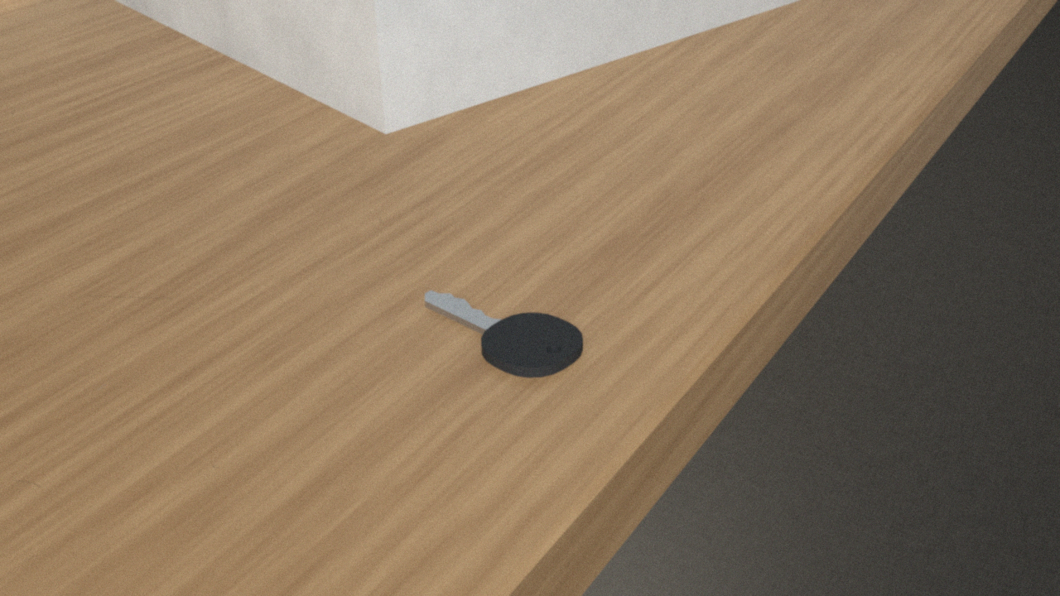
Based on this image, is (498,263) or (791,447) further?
(791,447)

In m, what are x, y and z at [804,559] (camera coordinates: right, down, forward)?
(0.298, 0.283, 1.248)

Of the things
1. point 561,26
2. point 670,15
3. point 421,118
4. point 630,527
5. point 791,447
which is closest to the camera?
point 630,527

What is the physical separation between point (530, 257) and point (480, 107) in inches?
5.04

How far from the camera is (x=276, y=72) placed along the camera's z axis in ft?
1.62

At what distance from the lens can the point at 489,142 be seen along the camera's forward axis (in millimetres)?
434

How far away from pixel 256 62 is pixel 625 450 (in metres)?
0.30

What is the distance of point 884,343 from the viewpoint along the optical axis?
1610 millimetres

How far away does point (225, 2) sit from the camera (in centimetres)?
50.7

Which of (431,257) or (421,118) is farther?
(421,118)

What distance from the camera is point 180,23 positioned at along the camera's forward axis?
0.55 m

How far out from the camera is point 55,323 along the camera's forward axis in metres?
0.33

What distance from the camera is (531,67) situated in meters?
0.48

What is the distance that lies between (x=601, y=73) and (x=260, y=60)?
5.84 inches

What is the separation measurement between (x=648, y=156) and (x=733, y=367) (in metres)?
0.12

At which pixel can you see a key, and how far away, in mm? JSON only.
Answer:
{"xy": [516, 337], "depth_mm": 311}

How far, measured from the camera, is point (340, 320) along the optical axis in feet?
1.07

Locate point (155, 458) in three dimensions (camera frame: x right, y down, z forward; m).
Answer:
(-0.089, 0.038, 0.274)
